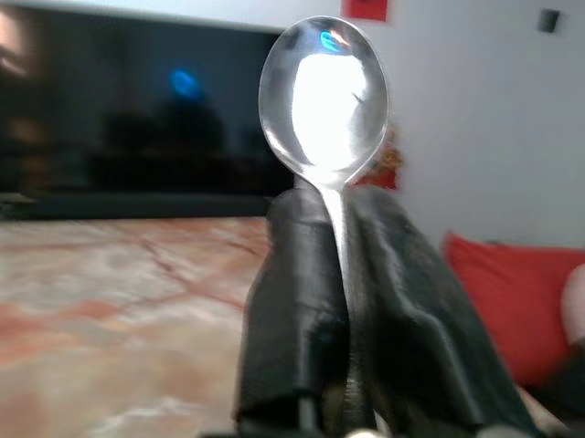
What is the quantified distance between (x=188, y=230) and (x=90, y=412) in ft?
1.788

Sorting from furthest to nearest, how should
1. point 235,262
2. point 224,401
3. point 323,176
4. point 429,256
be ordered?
point 235,262 > point 224,401 > point 323,176 > point 429,256

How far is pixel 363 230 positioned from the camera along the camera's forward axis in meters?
0.074

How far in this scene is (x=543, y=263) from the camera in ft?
2.830

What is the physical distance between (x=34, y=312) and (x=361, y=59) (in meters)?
0.481

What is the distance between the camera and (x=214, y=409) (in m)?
0.306

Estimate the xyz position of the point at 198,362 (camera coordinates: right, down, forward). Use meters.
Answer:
(-0.090, 0.149, 0.364)

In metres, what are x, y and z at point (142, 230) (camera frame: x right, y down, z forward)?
(-0.327, 0.037, 0.810)

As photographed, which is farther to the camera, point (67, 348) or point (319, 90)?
point (67, 348)

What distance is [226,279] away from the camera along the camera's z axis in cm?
55.3

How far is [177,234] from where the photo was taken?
2.598ft

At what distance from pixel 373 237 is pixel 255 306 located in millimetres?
25

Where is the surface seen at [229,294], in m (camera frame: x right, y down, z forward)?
(-0.083, 0.112, 0.510)

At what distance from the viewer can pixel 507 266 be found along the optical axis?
2.817 feet

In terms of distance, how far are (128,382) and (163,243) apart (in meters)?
0.421

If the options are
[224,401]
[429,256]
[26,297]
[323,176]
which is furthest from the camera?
[26,297]

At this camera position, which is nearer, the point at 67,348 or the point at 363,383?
the point at 363,383

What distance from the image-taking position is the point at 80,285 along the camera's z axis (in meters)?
0.502

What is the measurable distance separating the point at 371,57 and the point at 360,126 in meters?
0.021

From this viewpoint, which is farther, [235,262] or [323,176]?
[235,262]

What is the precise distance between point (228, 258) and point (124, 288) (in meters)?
0.189

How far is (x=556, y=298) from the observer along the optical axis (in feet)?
2.674

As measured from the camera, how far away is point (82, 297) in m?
0.469
